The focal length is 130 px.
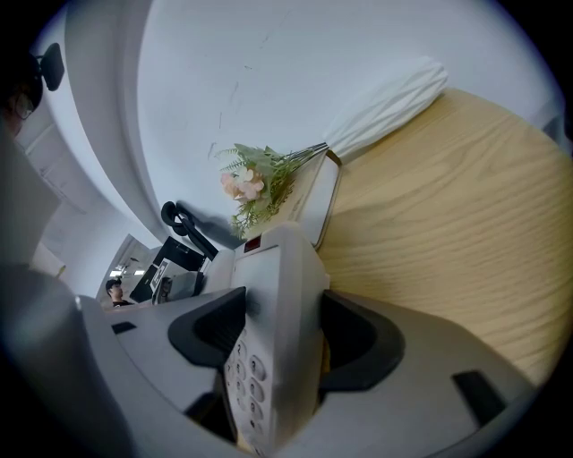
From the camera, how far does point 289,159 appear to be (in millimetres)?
213

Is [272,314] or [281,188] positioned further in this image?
[281,188]

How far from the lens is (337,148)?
17.3 cm

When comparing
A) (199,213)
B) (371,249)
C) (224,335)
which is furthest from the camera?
(199,213)

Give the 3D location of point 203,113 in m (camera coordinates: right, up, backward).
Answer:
(-0.199, 0.272, -0.242)

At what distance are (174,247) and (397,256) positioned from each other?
6.229 ft

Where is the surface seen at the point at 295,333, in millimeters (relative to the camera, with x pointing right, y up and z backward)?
(6, -61, -65)

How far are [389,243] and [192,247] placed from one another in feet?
6.453

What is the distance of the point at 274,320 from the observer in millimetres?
67

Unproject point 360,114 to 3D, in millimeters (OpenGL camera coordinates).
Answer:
(96, 142, -131)

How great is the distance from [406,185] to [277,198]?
0.185 m

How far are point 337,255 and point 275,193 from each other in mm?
146

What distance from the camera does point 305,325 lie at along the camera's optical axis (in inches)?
2.79

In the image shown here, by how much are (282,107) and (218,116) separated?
0.158 metres

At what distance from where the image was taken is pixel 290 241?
0.080 metres

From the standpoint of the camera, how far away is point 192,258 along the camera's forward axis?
4.759 ft

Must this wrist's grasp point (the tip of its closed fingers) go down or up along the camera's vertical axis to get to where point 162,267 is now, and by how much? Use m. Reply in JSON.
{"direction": "down", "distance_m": 0.027}

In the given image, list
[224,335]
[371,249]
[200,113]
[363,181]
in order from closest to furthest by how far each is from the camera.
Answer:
[224,335] < [371,249] < [363,181] < [200,113]

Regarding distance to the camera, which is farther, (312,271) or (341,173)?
(341,173)

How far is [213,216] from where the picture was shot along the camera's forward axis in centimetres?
67.9

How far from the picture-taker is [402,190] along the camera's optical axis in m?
0.105

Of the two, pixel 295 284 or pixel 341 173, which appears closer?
pixel 295 284

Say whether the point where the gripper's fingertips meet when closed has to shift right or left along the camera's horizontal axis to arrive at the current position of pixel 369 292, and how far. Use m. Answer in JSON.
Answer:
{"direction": "right", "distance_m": 0.073}

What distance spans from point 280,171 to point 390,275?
0.657 feet

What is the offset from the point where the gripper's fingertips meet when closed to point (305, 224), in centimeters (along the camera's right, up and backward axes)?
(3.0, 5.4, -4.8)

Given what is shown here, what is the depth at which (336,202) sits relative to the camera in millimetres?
178

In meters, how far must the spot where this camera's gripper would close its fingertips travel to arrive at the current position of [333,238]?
0.084
